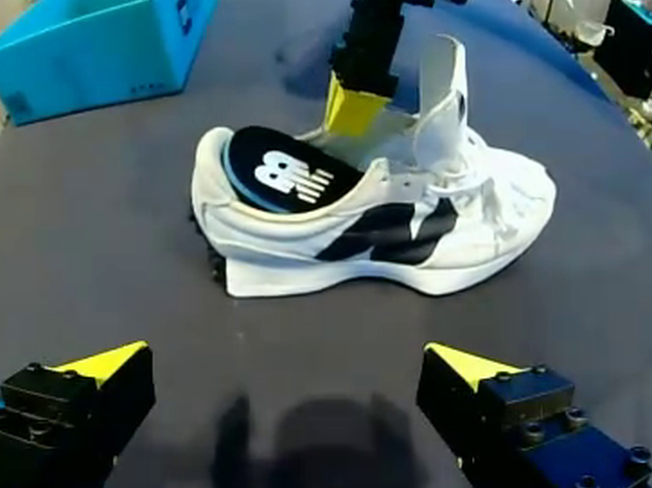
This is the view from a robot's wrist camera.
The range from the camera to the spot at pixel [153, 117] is 413 mm.
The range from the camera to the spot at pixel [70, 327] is 265 mm.
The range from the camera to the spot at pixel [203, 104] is 423 mm.
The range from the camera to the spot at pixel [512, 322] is 271 mm.
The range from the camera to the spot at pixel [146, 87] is 422 mm.
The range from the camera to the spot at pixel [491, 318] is 273 mm.
